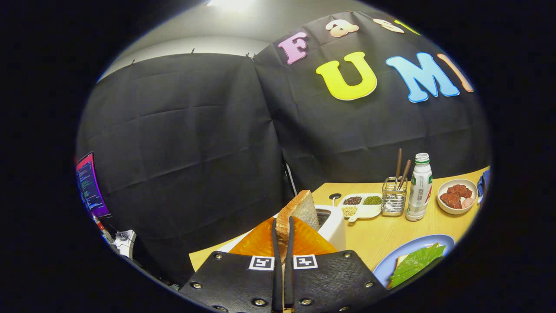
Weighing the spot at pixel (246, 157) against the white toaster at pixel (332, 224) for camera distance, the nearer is the white toaster at pixel (332, 224).
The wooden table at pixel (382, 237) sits 237 mm from the camera.
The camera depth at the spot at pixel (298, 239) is 94 mm.
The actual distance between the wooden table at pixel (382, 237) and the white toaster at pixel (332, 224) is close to 231 mm.
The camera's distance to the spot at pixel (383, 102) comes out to 485 mm.
